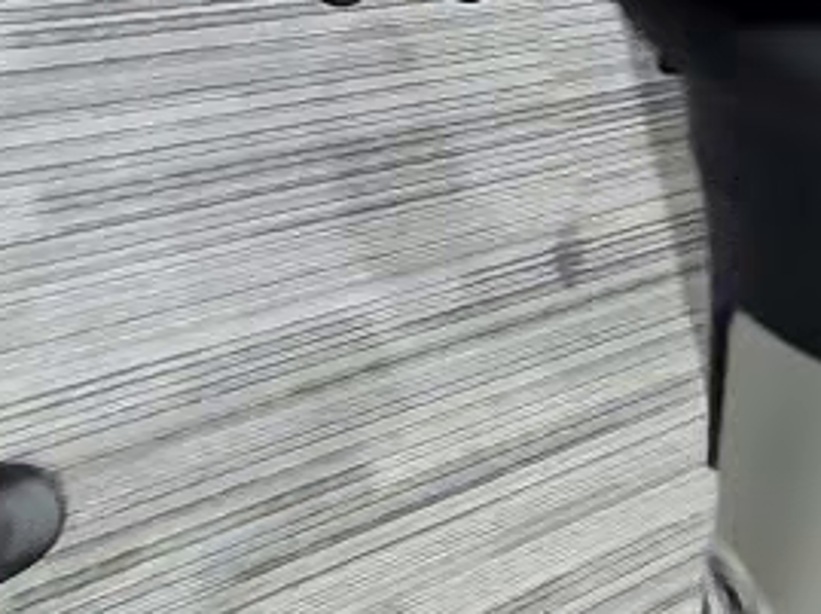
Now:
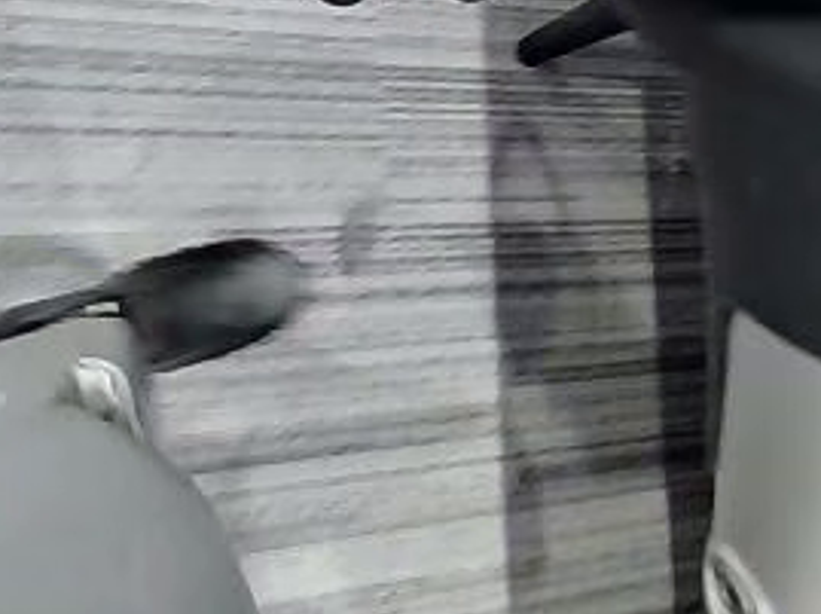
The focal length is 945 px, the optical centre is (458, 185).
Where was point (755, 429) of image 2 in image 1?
on the gripper
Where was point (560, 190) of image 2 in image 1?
hidden
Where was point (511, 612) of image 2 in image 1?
hidden
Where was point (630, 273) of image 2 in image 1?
hidden
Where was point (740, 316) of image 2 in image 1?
on the gripper
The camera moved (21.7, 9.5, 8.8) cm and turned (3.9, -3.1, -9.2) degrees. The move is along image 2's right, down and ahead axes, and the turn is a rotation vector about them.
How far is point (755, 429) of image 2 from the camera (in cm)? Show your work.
In image 1: it moves with the camera, so can't triangulate
Estimated depth: about 9.2 cm
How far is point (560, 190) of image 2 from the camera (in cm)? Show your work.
In image 1: hidden, so can't triangulate
Estimated depth: about 73.7 cm
